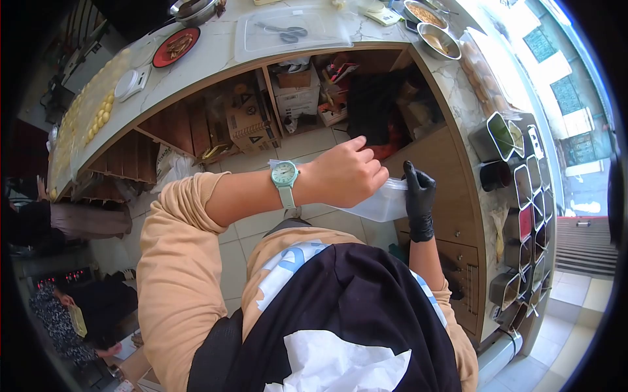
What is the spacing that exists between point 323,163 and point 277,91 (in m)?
0.862

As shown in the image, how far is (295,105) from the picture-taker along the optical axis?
106.2 cm

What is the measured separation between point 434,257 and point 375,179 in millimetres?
212

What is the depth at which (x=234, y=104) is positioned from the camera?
0.880 m

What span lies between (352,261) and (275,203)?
11.8cm

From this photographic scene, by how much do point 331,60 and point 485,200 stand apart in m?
1.060

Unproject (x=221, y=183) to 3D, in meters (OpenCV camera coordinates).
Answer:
(-0.114, -0.021, 0.228)

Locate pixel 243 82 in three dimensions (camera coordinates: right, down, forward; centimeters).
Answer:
(-36.4, -60.6, 86.5)

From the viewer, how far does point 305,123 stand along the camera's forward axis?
1.244m

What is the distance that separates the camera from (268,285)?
19.7 cm

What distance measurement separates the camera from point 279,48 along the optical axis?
18.54 inches

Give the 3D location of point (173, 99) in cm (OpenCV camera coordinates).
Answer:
(-48.4, -34.7, 50.6)

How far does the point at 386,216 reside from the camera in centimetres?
30.6

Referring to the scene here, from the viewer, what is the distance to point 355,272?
23.3cm

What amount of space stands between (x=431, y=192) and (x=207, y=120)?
3.697ft

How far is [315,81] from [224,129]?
0.517m

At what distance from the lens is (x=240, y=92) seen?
848 mm

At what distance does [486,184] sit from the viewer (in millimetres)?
477
